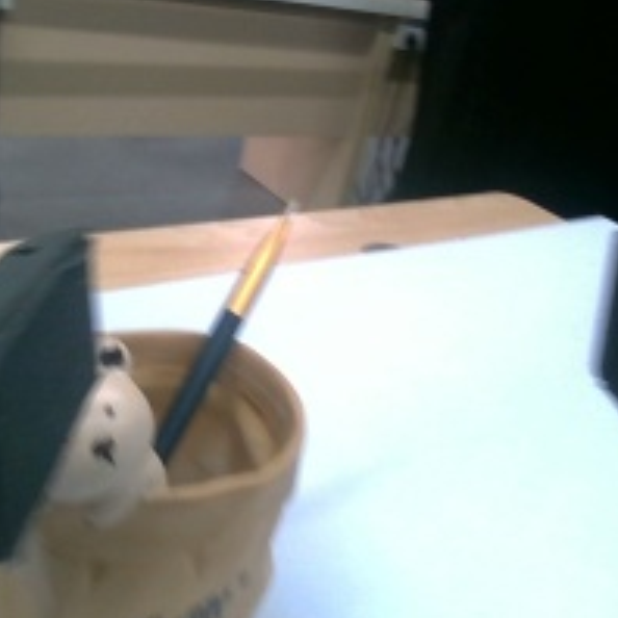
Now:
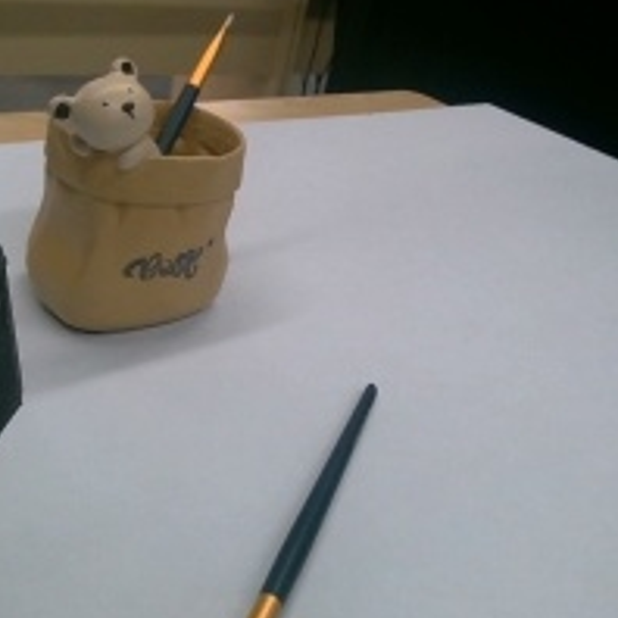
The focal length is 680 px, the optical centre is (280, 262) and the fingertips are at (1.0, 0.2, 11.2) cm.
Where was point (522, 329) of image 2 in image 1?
out of view
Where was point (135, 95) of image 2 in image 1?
[119, 419]
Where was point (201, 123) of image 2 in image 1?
[240, 367]
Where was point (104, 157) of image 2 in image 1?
[71, 510]
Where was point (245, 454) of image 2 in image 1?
out of view
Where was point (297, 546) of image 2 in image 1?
out of view
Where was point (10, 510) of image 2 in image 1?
out of view
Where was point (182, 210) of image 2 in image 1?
[197, 554]
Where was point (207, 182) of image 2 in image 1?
[237, 515]
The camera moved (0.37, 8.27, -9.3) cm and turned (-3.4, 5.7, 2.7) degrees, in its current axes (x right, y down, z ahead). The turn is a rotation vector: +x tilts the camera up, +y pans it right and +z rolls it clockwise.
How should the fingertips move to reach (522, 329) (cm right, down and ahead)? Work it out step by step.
Same point in image 1: out of view, so can't triangulate
Estimated depth ≈ 34.5 cm
Right of the camera = (x − centre x) × depth ÷ focal length = (522 − 280) × 34.5 ÷ 680 = 12.3 cm
Down from the camera = (y − centre y) × depth ÷ focal length = (329 − 262) × 34.5 ÷ 680 = 3.4 cm
From the fingertips = (right, down, depth) − fingertips = (12.3, 3.4, 34.5) − (1.0, 0.2, 11.2) = (11.3, 3.2, 23.3) cm
Is that point where the fingertips would close? no
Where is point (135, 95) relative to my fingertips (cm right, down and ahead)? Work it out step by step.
Same point in image 1: (119, 419)
Lens distortion: small
Without the rotation = (119, 419) rotated by (3.4, -5.7, -2.7) degrees = (55, 390)
Shift in y = 390 − 95 = 295 px
Pixels from centre = 390 − 262 = 128 px
Depth = (focal length × move down − pixels from centre × move ahead) ÷ shift = (680 × 8.27 − 128 × (-9.3)) ÷ 295 = (5623.6 − (-1190.4)) ÷ 295 = 6814 ÷ 295 = 23.1 cm
Right of the camera = (x − centre x) × depth ÷ focal length = (135 − 280) × 23.1 ÷ 680 = -4.9 cm
Down from the camera = (y − centre y) × depth ÷ focal length = (95 − 262) × 23.1 ÷ 680 = -5.7 cm
From the fingertips = (right, down, depth) − fingertips = (-4.9, -5.7, 23.1) − (1.0, 0.2, 11.2) = (-5.9, -5.9, 11.9) cm
Is that point where the fingertips would close? no
